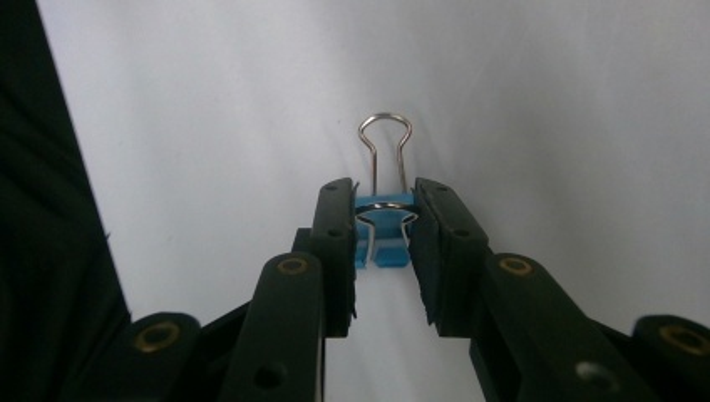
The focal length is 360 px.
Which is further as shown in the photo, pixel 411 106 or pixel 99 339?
pixel 99 339

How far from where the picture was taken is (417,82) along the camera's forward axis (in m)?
0.15

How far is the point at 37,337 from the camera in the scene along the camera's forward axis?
213 millimetres

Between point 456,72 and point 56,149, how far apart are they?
255mm

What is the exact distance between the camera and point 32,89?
237mm

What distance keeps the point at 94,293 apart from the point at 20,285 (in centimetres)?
3.6

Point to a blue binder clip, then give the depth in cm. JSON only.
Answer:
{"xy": [384, 243], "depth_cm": 12.3}

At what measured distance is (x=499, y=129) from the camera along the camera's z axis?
0.485 feet

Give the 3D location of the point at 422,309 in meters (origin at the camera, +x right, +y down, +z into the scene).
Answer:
(0.028, 0.043, 0.146)

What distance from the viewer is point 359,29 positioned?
15.9 centimetres

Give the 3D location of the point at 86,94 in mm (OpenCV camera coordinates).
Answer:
(-127, -51, 172)

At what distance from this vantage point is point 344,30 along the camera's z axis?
0.16m

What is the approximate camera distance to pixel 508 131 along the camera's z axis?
147mm

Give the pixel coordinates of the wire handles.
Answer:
(385, 143)

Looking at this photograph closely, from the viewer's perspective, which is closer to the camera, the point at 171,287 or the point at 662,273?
the point at 662,273

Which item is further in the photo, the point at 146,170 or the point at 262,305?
the point at 146,170

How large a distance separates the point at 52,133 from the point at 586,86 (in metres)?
0.31

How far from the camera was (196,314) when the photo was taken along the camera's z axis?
0.16 metres

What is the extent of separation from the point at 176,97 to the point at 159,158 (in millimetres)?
29
